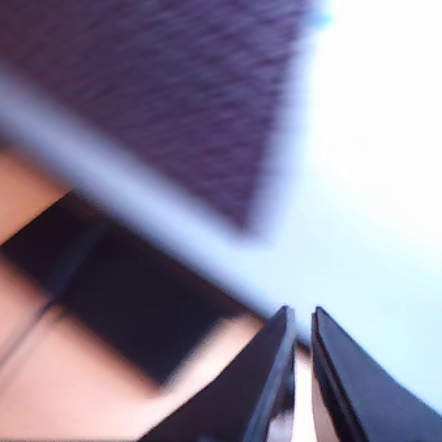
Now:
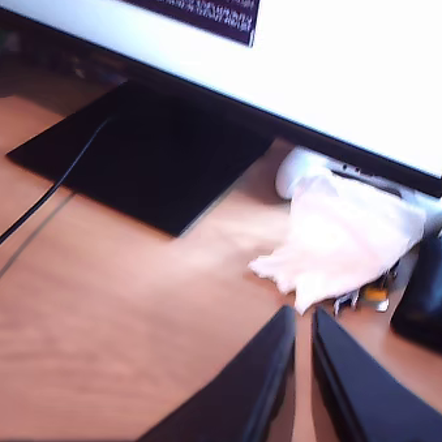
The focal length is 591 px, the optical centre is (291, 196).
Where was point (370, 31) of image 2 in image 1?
[427, 280]
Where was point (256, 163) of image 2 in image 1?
hidden
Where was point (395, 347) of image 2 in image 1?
out of view
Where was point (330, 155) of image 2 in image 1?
hidden
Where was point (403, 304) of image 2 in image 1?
out of view
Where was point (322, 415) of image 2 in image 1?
on the gripper
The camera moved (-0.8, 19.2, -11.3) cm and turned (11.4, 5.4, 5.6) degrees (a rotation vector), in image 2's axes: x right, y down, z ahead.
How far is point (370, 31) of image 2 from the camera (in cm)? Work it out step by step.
Same point in image 1: (427, 280)
Lens distortion: small
With the camera's turn undone = (427, 280) rotated by (-11.4, -5.4, -5.6) degrees = (388, 391)
Shift in y = 391 - 31 = 360 px
Pixels from centre = 391 - 196 = 195 px
Depth = (focal length * move down - pixels from centre * move ahead) / shift = (591 * 19.2 - 195 * (-11.3)) / 360 = (11347.2 - (-2203.5)) / 360 = 13550.7 / 360 = 37.6 cm
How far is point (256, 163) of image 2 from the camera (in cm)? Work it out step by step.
Same point in image 1: hidden, so can't triangulate
Depth by eye ~ 60.4 cm
